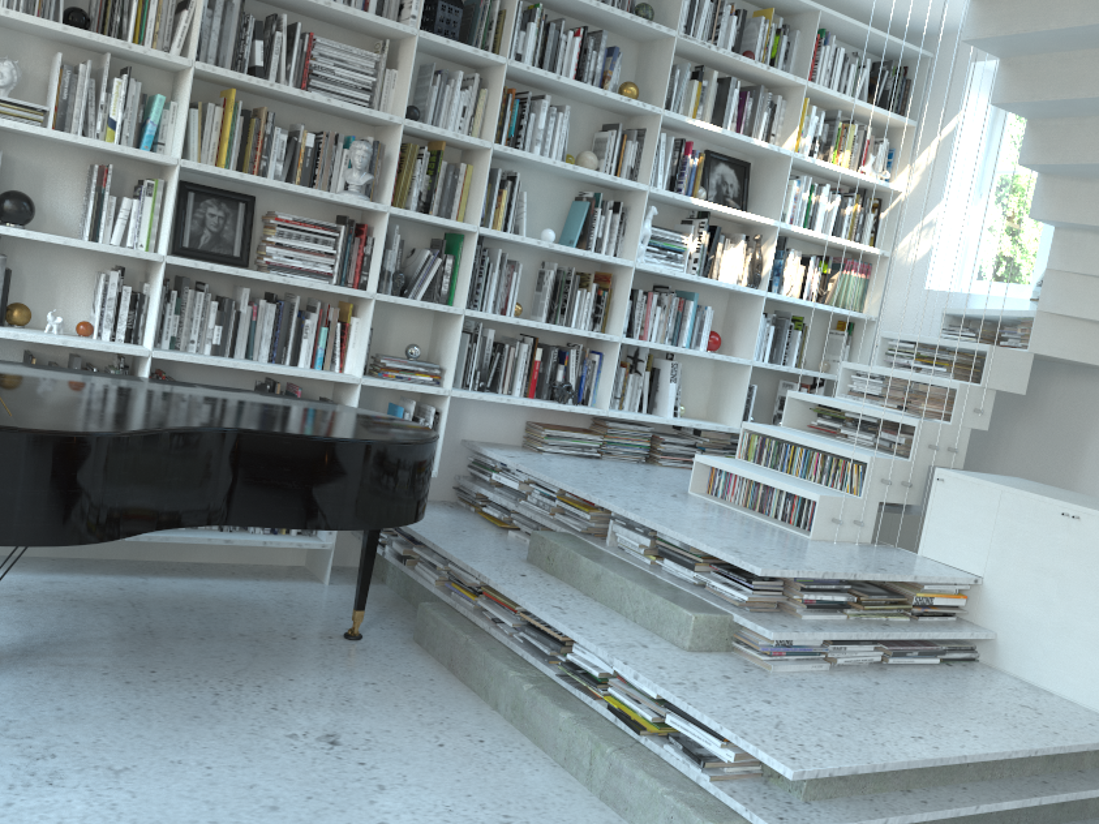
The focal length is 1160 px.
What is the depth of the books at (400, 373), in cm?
518.3
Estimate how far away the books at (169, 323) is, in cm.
461.8
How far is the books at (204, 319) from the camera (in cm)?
471.5
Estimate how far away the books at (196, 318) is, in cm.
468.1
